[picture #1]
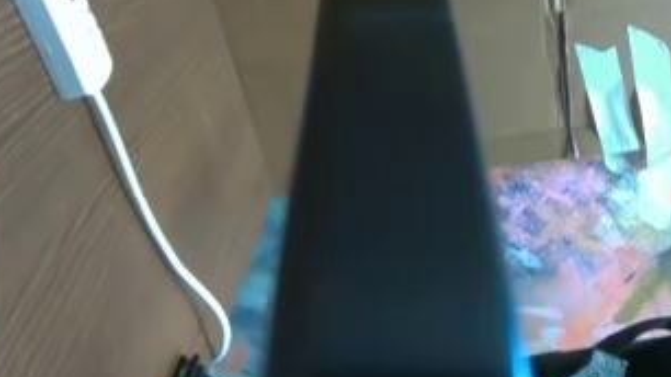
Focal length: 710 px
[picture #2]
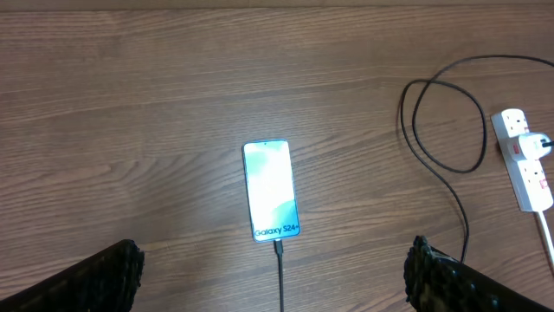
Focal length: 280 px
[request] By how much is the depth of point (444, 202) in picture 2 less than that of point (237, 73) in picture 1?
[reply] 18.4 inches
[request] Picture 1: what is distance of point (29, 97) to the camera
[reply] about 21.4 inches
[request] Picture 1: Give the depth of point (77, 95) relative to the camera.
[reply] about 22.9 inches
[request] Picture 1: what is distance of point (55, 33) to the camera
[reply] about 21.8 inches
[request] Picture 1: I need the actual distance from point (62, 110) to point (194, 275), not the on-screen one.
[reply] about 10.1 inches
